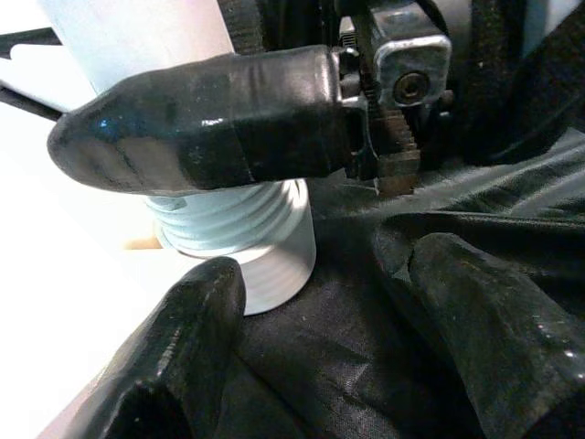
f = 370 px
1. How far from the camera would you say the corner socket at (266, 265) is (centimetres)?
approx. 12.3 cm
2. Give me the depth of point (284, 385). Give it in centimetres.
approx. 12.0 cm
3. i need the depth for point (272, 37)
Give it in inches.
approx. 3.1 in
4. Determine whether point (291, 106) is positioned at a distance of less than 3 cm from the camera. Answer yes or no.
no
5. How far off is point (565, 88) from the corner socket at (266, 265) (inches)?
approx. 3.5 in
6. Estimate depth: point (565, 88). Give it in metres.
approx. 0.066 m
